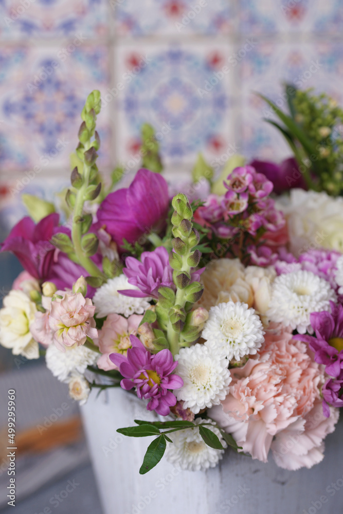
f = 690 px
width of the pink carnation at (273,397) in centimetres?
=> 7.9 cm
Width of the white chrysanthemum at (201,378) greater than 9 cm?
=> nope
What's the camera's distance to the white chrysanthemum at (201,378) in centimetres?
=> 40.3 cm
